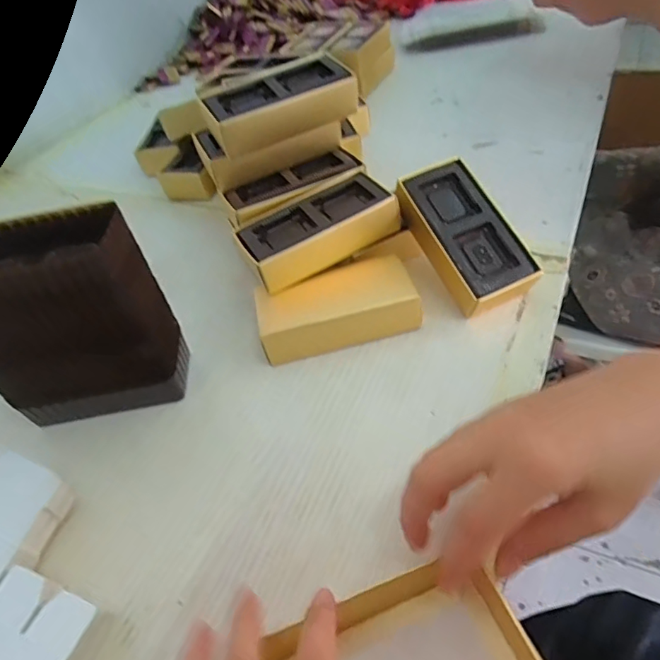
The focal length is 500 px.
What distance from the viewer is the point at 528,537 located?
0.214m

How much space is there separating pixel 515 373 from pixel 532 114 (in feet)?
1.217

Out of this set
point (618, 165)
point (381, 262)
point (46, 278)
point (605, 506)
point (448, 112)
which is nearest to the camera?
point (605, 506)

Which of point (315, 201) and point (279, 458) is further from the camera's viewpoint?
point (315, 201)

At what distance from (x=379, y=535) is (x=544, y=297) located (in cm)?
21.4

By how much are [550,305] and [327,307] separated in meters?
0.161

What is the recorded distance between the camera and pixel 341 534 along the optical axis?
276mm

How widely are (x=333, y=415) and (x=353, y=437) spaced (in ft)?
0.069

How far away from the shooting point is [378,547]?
267mm

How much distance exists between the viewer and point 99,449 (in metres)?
0.339

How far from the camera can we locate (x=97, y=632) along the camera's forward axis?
244 mm

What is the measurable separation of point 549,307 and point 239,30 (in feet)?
2.643

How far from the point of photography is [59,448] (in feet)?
1.132

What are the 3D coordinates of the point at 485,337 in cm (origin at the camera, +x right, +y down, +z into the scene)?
(10.9, 0.5, 35.4)

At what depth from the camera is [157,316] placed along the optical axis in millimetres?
331

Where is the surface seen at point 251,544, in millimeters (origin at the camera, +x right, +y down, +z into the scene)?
(-44, 119, 280)

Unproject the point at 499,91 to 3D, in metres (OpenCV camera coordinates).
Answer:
(0.207, -0.291, 0.614)

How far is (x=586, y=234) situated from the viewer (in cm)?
70.4

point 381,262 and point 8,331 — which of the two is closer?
point 8,331

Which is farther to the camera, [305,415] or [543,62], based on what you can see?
[543,62]

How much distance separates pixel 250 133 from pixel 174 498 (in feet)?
0.875

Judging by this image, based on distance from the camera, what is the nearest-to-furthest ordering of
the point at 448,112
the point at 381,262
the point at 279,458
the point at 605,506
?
the point at 605,506 < the point at 279,458 < the point at 381,262 < the point at 448,112

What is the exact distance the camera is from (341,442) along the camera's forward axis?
12.27 inches
